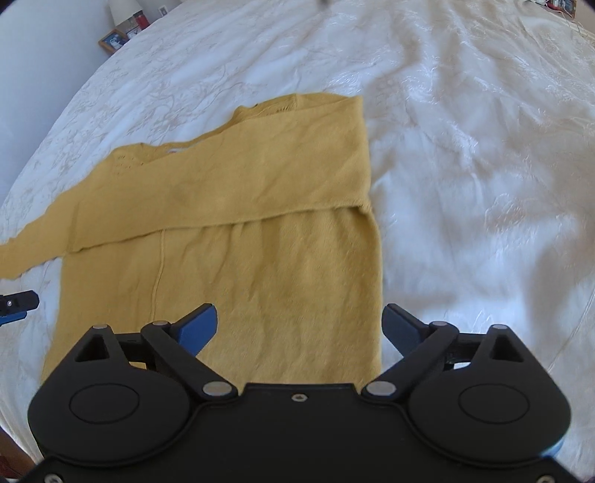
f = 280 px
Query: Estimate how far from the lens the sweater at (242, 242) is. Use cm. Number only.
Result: 23.0
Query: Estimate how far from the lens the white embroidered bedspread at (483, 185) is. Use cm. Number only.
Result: 19.9
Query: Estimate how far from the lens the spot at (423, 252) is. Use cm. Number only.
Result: 19.3
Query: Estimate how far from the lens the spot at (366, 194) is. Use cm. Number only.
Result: 22.2
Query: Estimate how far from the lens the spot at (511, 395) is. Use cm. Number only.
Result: 4.3
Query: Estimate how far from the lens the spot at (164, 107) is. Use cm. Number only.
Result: 37.5
